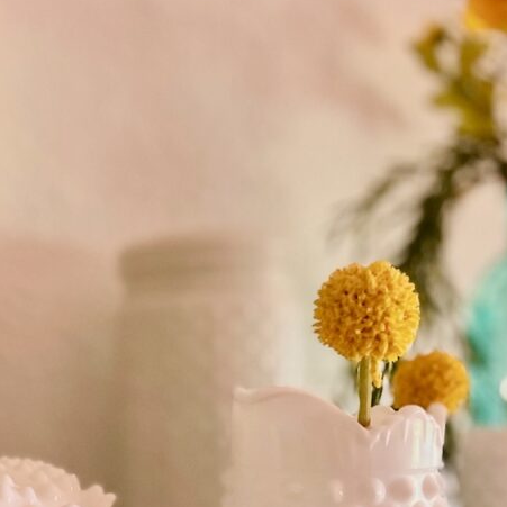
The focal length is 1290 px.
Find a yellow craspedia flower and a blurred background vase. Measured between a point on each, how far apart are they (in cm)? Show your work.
Yellow craspedia flower: pixel (368, 313), depth ≈ 35.6 cm
Blurred background vase: pixel (188, 400), depth ≈ 50.4 cm
Gap in the image plane ≈ 4.9 cm
Depth gap = 50.4 − 35.6 = 14.8 cm
Distance = √(gap in the image plane² + depth gap²) = √(4.9² + 14.8²) = 15.6 cm
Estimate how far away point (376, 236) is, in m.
0.686
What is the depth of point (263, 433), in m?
0.391
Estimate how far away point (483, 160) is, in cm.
60.7
